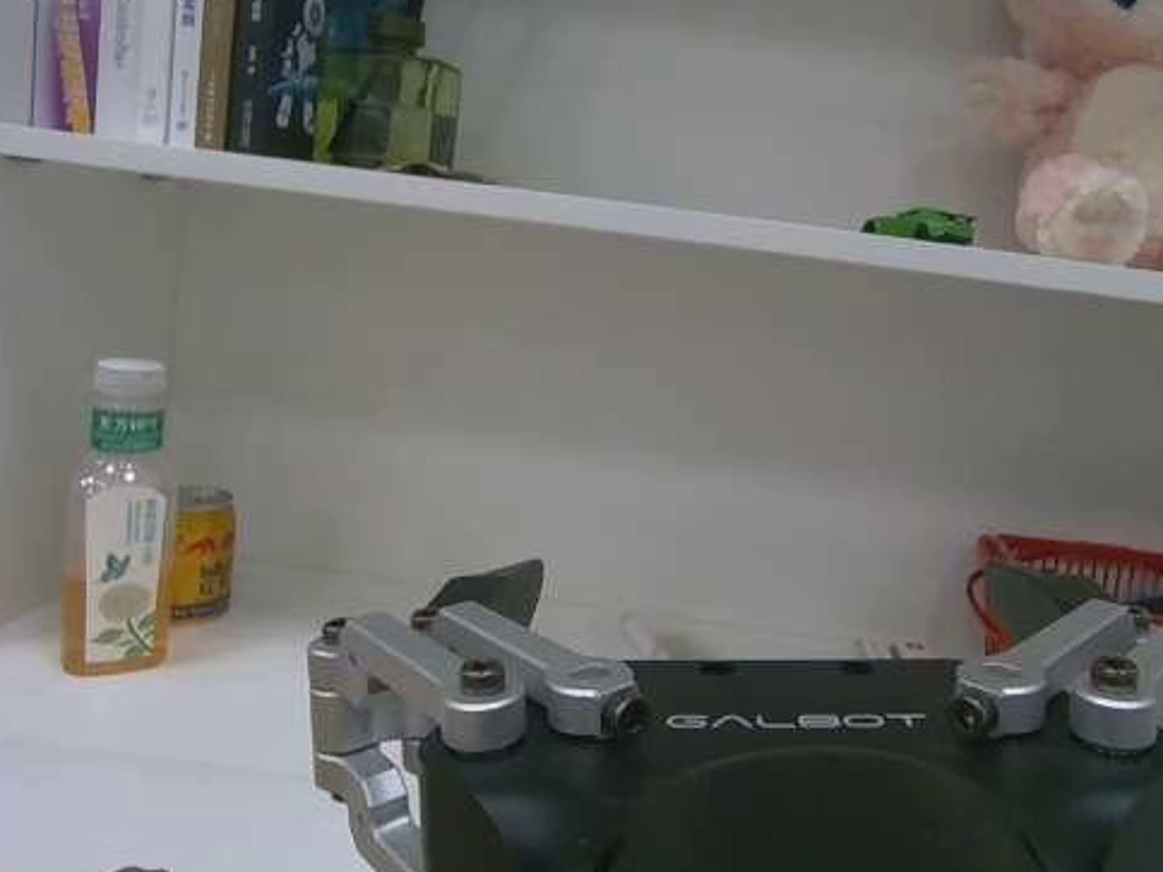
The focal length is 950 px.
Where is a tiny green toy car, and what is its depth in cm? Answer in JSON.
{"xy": [935, 227], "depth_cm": 61.2}
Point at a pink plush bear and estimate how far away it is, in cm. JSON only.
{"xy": [1123, 121], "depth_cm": 67.4}
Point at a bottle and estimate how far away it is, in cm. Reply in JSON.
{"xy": [123, 493], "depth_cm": 60.5}
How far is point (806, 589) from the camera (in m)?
0.841
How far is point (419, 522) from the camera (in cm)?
84.0
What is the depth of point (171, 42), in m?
0.616
